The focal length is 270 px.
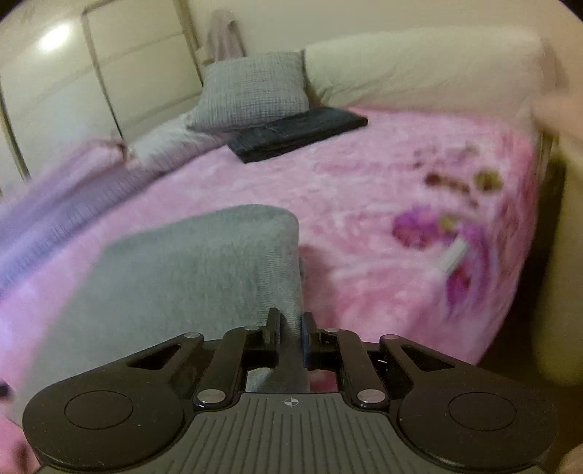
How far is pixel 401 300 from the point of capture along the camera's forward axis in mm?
199

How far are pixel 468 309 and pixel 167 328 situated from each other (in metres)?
0.293

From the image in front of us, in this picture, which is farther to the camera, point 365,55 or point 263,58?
point 263,58

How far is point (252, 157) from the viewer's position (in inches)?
23.56

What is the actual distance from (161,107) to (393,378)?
2262 mm

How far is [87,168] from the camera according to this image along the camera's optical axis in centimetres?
57.7

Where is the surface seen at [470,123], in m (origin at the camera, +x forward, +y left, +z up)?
(0.450, -0.411, 0.282)

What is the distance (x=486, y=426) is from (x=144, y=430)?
72 millimetres

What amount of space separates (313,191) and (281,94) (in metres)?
0.572

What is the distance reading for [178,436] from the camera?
0.135 feet

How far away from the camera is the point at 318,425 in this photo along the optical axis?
48 millimetres

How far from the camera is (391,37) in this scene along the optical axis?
0.563 meters

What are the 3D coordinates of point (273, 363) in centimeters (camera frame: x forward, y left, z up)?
(9.2, 0.5, -4.1)

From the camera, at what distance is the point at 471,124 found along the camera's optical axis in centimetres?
44.2

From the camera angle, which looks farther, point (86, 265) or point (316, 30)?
point (316, 30)

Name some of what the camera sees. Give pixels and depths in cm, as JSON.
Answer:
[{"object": "grey pants", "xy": [190, 270], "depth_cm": 17.9}]

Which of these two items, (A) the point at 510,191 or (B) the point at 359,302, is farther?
(A) the point at 510,191

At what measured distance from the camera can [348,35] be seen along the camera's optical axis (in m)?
0.772
